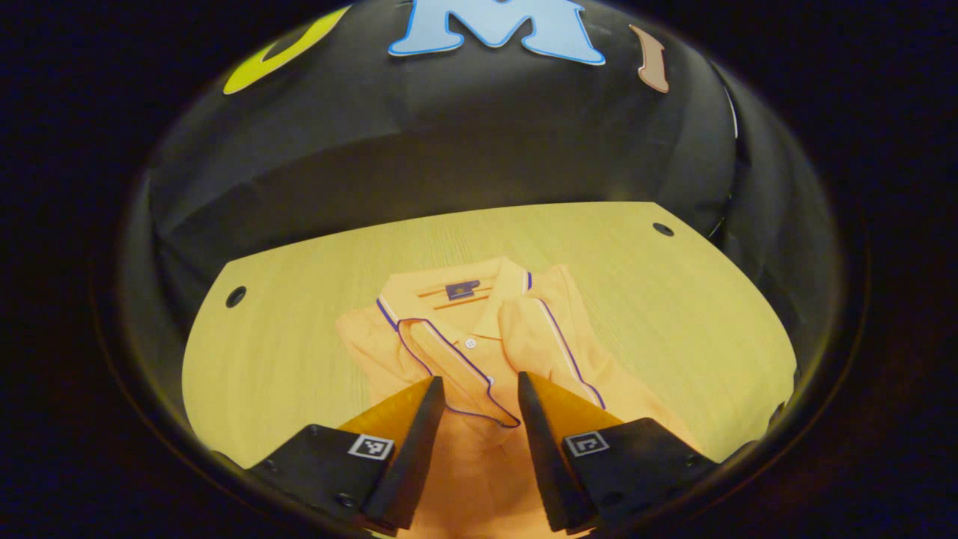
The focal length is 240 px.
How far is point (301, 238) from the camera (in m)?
0.40
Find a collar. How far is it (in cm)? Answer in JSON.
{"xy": [400, 304], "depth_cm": 26.9}
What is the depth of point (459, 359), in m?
0.20
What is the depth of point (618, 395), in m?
0.16
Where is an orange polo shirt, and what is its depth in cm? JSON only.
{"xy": [470, 323], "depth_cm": 25.4}
